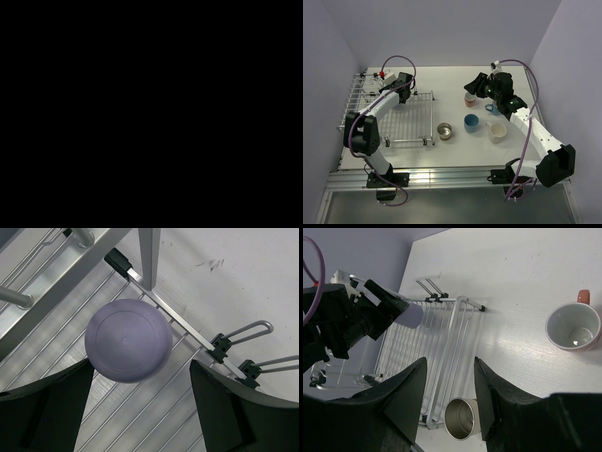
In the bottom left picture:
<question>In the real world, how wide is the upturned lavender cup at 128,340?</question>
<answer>About 0.057 m</answer>
